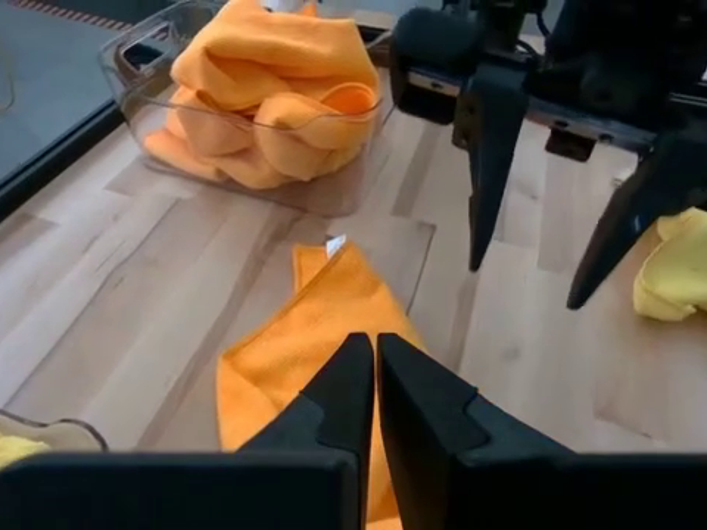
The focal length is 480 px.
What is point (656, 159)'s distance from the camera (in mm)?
192

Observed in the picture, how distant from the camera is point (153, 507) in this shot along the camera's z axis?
0.114 feet

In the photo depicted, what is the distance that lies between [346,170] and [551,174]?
204 millimetres

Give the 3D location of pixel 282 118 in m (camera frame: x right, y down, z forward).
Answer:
(-0.056, -0.113, 0.367)

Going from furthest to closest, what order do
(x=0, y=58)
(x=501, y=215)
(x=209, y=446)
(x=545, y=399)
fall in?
1. (x=0, y=58)
2. (x=501, y=215)
3. (x=545, y=399)
4. (x=209, y=446)

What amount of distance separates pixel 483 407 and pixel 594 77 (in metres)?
0.181

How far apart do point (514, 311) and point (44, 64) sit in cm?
281.2

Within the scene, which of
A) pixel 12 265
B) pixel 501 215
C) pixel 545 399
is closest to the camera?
pixel 545 399

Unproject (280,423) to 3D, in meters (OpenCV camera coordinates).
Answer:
(-0.010, 0.022, 0.065)

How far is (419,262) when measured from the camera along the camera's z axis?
0.392 m

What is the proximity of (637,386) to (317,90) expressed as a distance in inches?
12.98

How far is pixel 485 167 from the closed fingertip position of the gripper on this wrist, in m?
0.128

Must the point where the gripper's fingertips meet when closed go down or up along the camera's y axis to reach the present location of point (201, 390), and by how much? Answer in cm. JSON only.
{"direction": "down", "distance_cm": 6.2}

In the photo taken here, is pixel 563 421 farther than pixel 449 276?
No

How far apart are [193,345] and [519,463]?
313 mm

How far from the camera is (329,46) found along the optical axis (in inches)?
15.97

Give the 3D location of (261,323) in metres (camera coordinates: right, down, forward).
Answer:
(-0.067, 0.042, 0.343)

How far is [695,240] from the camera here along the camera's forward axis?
35.8 cm

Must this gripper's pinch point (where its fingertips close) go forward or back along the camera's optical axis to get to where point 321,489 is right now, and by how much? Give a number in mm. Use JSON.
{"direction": "back", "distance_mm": 75}

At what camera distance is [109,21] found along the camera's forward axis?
2.711 meters

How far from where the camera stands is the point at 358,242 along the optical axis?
40.4 cm

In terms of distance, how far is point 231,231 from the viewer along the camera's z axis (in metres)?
0.405

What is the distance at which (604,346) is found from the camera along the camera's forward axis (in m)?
0.346

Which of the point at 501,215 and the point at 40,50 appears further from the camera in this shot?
the point at 40,50

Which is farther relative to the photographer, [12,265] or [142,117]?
[142,117]

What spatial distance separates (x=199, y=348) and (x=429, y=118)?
21.2 cm

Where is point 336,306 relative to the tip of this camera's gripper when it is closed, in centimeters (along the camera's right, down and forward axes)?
(-1.8, 1.0, 23.7)
